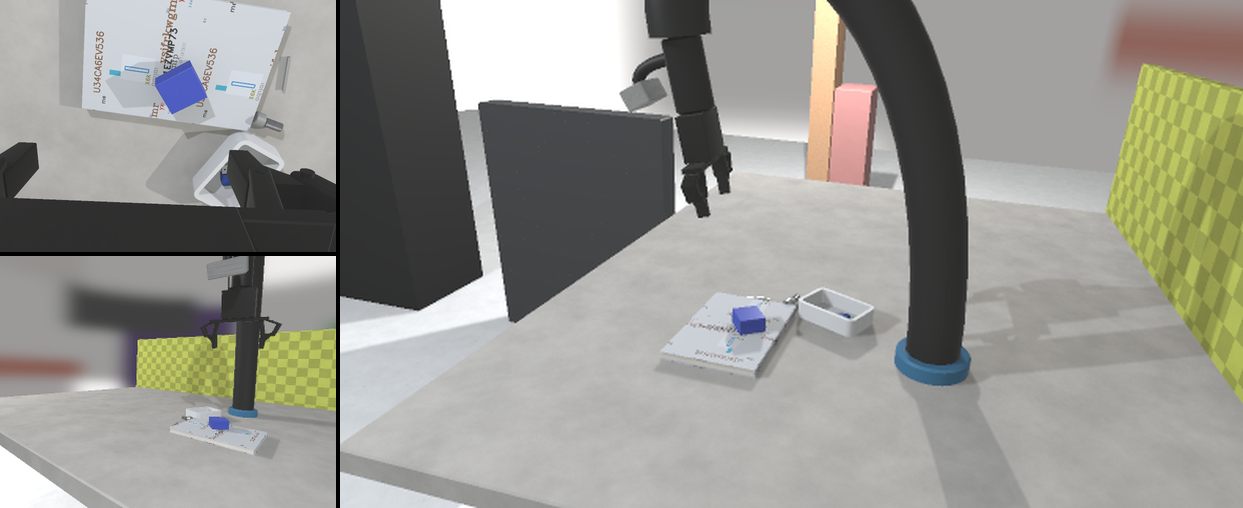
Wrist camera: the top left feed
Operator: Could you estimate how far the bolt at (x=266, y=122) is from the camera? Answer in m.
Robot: I'd estimate 0.321 m.
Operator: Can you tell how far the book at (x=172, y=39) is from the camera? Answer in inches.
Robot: 10.9 in or so.
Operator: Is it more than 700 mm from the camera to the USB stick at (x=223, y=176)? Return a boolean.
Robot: false
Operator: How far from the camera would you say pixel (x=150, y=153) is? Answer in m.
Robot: Maybe 0.351 m.
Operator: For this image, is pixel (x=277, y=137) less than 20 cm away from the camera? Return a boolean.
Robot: false
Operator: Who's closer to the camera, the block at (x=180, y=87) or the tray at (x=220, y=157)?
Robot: The block, I think.
